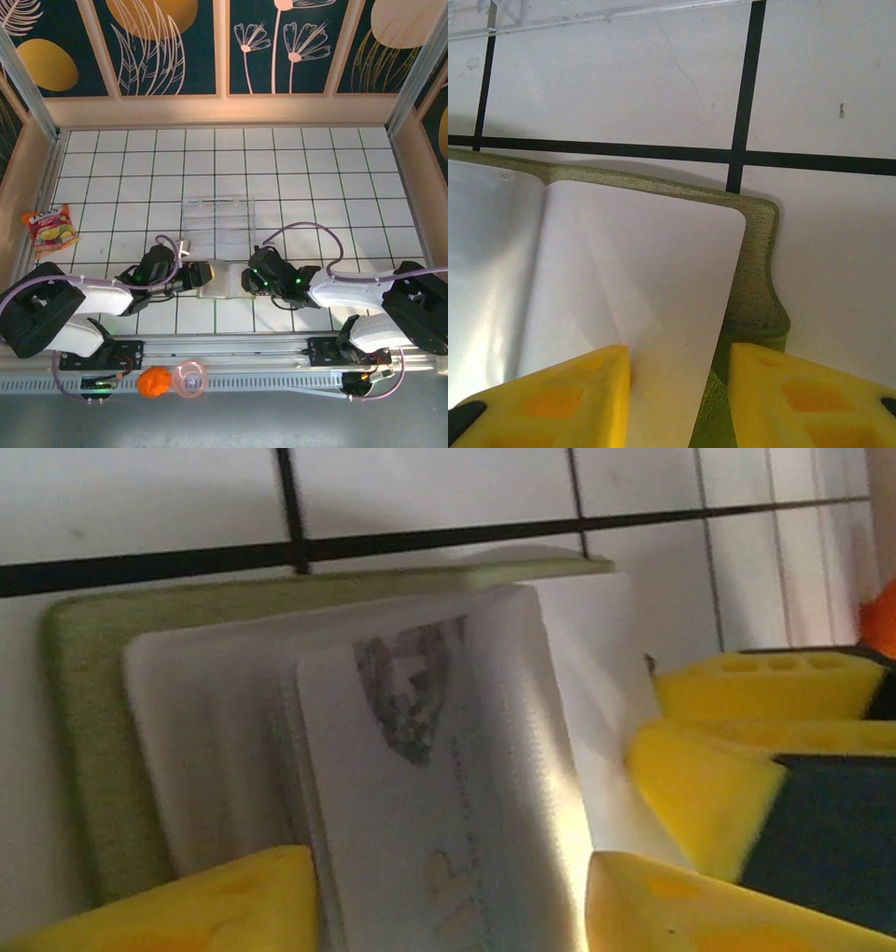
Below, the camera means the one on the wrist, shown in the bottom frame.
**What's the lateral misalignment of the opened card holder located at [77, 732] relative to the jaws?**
From here, 4.7 centimetres to the left.

